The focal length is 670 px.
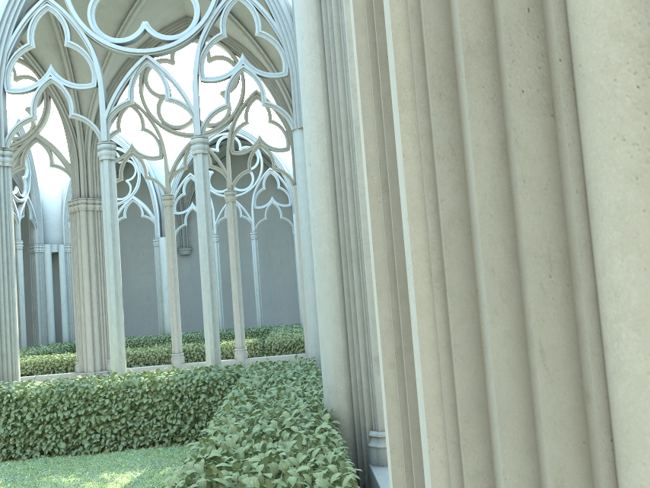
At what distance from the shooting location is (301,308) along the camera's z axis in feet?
60.5

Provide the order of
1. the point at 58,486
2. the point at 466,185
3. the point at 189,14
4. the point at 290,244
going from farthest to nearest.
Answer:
the point at 290,244 > the point at 189,14 > the point at 58,486 > the point at 466,185

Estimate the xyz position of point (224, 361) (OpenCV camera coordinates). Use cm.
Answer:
(-203, 238, 1368)

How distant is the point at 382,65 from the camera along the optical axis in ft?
4.34

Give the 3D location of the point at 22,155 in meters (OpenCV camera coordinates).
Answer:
(-6.23, -1.82, 13.93)

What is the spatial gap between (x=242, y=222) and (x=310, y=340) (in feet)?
58.5

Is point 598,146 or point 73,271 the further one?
point 73,271

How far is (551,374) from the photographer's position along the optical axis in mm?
802

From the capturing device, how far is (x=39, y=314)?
21.1 meters

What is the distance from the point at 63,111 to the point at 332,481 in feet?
41.2

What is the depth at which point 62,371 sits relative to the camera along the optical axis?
13.9 meters

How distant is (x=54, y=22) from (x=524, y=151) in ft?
44.6

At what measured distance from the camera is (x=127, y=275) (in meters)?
26.3

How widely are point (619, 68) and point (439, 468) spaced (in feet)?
1.77

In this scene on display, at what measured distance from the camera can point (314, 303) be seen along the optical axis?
9213 mm

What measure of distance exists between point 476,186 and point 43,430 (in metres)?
8.43

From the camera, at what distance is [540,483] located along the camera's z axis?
819 mm

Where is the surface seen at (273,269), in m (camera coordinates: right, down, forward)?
(-2.02, 1.02, 26.56)

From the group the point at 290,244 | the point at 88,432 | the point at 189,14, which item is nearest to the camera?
the point at 88,432

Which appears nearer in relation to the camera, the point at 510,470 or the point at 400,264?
the point at 510,470

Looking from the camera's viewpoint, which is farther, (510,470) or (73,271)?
(73,271)

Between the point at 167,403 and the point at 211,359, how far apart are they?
3.95ft

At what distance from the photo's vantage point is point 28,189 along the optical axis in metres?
20.9
